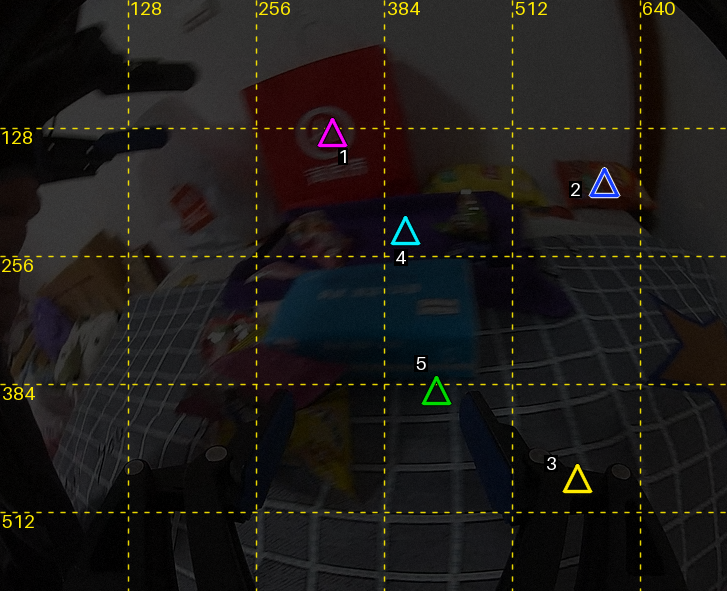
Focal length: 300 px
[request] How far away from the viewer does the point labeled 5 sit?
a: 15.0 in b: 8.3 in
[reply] b: 8.3 in
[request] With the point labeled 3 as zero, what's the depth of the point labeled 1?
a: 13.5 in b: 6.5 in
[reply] a: 13.5 in
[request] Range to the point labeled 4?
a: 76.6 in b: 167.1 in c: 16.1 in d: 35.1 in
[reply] c: 16.1 in
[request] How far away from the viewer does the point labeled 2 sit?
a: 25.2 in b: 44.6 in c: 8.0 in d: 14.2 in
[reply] d: 14.2 in
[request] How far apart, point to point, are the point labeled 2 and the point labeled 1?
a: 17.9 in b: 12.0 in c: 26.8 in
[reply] a: 17.9 in
